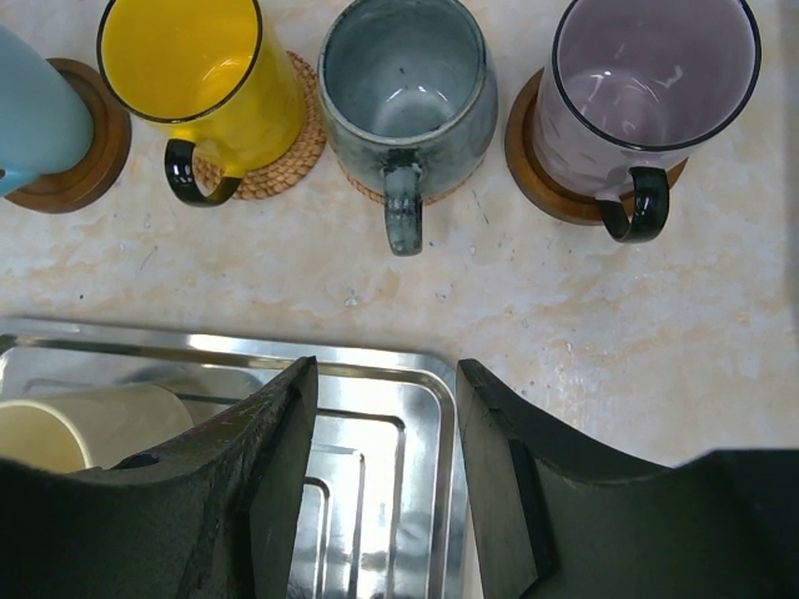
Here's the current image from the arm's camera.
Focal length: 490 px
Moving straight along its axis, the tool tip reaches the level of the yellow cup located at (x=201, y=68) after 23 cm.
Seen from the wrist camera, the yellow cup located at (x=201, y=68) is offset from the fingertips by 12 cm to the left.
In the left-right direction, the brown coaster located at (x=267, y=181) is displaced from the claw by 8 cm to the left.
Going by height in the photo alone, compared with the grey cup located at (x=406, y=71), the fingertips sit lower.
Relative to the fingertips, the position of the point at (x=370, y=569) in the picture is lower.
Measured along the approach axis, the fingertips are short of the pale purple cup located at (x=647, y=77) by 20 cm.
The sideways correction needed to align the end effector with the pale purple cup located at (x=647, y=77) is 15 cm to the right.
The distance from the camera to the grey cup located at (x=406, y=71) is 30 cm.
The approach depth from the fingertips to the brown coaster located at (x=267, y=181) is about 19 cm.
